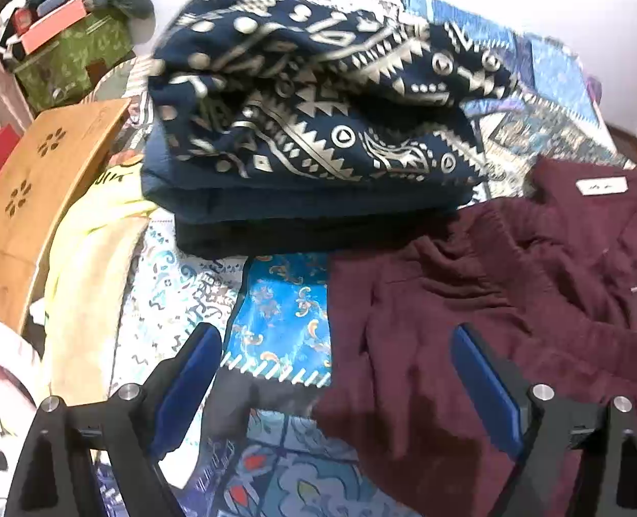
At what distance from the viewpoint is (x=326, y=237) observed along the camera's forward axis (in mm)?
260

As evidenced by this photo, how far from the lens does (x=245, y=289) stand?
0.255 meters

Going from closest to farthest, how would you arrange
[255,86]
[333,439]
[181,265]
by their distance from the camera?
[255,86] → [333,439] → [181,265]

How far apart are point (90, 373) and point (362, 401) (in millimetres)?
207

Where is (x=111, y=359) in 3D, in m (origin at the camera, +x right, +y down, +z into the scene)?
(-0.162, 0.080, 0.197)

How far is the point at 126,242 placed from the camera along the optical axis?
226mm

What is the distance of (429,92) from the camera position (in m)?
0.136

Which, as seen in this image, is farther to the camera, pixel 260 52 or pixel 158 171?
pixel 158 171

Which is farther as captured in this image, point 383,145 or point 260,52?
point 383,145

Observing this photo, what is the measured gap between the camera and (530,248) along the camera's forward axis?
204mm

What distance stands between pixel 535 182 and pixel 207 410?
1.124 feet

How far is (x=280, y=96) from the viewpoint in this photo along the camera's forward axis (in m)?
0.139

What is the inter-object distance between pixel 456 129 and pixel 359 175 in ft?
0.234

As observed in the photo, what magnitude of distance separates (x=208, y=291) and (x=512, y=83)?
0.877ft

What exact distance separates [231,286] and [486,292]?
7.83 inches

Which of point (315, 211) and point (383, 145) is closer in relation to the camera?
point (383, 145)

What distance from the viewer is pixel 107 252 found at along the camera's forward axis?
218 millimetres

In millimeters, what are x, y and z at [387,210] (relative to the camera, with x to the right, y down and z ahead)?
(49, -34, 215)

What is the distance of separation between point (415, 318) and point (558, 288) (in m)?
0.112

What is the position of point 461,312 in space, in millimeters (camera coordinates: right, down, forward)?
(94, 37, 191)

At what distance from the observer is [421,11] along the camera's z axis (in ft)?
1.465

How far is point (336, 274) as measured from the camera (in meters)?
0.238

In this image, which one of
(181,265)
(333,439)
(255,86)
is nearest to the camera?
(255,86)
